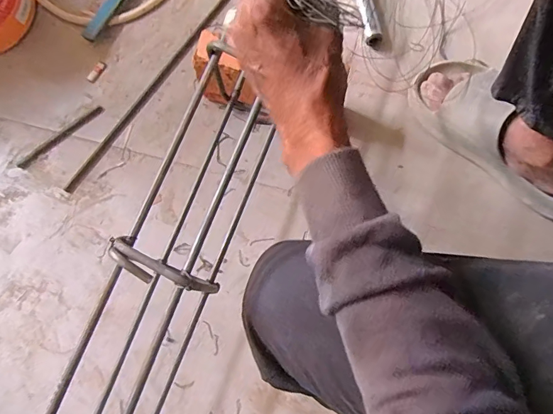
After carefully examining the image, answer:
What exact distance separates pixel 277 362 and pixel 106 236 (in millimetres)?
317

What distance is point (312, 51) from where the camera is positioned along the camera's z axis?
0.275 meters

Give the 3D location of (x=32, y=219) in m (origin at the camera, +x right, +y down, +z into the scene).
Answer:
(-0.334, 0.017, 0.570)

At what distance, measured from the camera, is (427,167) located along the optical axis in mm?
566

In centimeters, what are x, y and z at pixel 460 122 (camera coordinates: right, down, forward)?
(23.7, -11.0, 53.7)

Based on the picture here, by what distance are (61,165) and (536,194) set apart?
0.639 meters

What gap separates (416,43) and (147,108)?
401mm

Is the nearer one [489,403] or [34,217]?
[489,403]

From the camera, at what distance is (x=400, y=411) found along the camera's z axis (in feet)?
0.753

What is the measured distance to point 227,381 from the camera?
1.702ft

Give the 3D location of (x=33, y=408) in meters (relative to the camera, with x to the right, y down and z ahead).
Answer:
(-0.300, 0.248, 0.514)

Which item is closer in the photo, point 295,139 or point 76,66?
point 295,139

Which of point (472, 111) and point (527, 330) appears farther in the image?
point (472, 111)

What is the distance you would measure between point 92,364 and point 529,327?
491 mm

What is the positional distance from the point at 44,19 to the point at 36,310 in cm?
42.9

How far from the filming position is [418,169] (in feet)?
1.857

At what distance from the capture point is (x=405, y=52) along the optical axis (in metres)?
0.609

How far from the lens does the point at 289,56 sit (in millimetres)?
274

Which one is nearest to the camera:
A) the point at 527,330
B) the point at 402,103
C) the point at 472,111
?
the point at 527,330

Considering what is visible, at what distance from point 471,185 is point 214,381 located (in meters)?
0.420

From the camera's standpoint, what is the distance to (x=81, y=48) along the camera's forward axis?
2.043ft

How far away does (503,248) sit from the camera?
0.528 metres

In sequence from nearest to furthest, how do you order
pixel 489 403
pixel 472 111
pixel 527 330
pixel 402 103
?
1. pixel 489 403
2. pixel 527 330
3. pixel 472 111
4. pixel 402 103
